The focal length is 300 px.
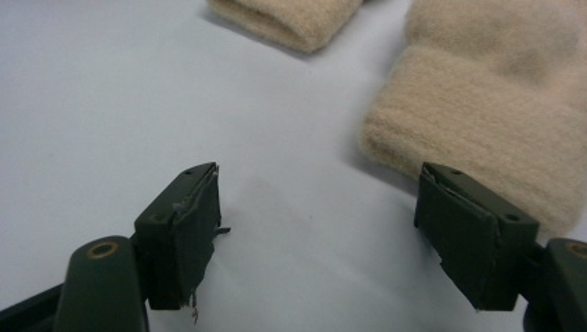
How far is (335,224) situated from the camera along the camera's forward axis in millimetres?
106

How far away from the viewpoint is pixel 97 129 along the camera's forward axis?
0.416 ft

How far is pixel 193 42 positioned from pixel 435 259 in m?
0.147

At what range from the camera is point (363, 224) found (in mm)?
106

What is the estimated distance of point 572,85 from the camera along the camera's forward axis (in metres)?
0.120

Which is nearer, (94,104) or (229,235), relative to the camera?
(229,235)

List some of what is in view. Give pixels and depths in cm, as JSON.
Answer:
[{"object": "beige cuff", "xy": [483, 139], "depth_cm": 10.1}]

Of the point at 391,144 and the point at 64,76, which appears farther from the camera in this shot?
the point at 64,76

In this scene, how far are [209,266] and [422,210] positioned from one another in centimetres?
6.9

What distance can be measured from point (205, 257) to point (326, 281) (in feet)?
0.133

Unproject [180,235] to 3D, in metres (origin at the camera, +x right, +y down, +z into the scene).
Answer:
(-0.024, 0.015, 0.064)

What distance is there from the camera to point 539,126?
10.3cm

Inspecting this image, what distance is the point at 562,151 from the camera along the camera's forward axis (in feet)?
0.322

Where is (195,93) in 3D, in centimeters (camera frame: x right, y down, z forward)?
(-4.4, -3.3, 13.6)

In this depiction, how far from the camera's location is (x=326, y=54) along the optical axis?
149 mm

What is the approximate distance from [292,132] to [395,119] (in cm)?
4.1

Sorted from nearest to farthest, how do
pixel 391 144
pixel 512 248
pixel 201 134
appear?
1. pixel 512 248
2. pixel 391 144
3. pixel 201 134

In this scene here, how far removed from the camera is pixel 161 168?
117 mm
